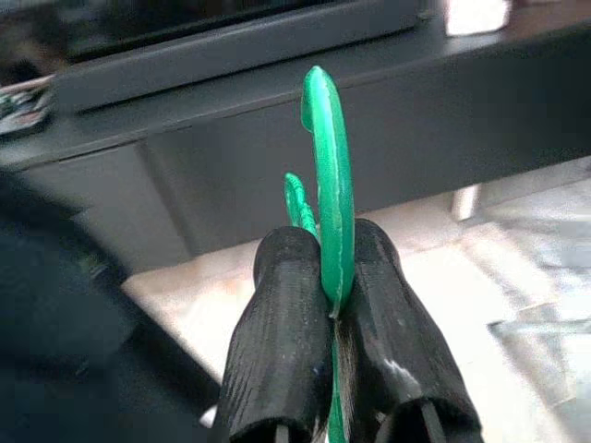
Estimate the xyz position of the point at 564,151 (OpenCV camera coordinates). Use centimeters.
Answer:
(64.1, -16.8, 88.4)

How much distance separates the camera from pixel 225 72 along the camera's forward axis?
0.798m

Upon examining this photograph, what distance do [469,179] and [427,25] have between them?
362mm

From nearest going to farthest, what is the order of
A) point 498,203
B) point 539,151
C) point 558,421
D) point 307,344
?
point 307,344 < point 558,421 < point 539,151 < point 498,203

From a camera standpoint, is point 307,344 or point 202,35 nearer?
point 307,344

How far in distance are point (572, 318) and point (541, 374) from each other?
17.0 centimetres

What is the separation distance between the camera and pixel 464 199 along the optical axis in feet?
3.478

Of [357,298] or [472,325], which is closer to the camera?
[357,298]

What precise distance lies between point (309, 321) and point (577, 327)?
3.346 feet

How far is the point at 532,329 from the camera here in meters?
0.845

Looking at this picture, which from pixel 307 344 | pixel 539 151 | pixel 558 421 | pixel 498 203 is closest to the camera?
pixel 307 344

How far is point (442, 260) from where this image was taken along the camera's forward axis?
3.373ft

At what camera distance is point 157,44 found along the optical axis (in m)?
0.791

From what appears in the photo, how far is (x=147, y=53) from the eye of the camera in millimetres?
762

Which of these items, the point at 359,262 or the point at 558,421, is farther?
the point at 558,421

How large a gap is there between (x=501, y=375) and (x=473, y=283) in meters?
0.238

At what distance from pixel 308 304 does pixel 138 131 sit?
710 mm

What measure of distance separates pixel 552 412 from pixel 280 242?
0.899 m

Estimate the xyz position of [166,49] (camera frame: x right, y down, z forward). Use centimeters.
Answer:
(-26.6, -35.4, 76.0)

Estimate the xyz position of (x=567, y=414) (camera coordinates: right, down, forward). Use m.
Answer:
(0.523, 0.372, 0.718)

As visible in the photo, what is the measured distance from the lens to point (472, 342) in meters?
0.849

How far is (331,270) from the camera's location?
2.63 inches

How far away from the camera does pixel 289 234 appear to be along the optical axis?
0.267 feet
